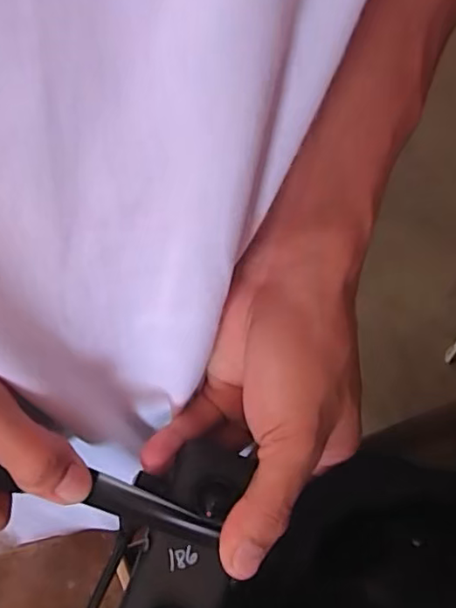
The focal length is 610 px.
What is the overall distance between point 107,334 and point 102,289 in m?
0.02

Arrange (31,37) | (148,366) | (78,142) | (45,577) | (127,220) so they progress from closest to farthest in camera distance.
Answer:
(31,37) → (78,142) → (127,220) → (148,366) → (45,577)

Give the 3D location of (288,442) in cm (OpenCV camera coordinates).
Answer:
(2.5, 5.8, 24.6)

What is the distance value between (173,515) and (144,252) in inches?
4.45

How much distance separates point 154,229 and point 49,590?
29.1cm

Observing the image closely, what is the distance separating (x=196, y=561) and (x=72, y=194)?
0.15m

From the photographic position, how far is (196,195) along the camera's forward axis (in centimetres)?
21.5

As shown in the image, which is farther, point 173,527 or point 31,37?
point 173,527

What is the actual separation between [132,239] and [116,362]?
6.4 cm

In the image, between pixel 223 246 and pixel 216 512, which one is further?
pixel 216 512

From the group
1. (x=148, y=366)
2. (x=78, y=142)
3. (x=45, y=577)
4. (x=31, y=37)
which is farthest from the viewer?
(x=45, y=577)

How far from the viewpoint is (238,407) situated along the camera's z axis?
0.992ft

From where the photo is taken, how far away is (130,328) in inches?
10.13

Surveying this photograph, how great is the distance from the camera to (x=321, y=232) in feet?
0.88

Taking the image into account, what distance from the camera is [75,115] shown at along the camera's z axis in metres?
0.19

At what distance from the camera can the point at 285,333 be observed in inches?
10.04

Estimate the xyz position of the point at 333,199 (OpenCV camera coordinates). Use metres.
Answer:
(0.044, -0.042, 0.272)

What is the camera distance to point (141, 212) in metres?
0.22

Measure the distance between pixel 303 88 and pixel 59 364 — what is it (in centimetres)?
13.4

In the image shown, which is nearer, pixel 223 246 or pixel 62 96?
pixel 62 96

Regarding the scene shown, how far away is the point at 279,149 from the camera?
0.732 ft

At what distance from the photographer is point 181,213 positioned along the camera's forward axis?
8.68 inches

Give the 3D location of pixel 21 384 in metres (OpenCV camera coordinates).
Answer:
(-0.079, 0.031, 0.229)
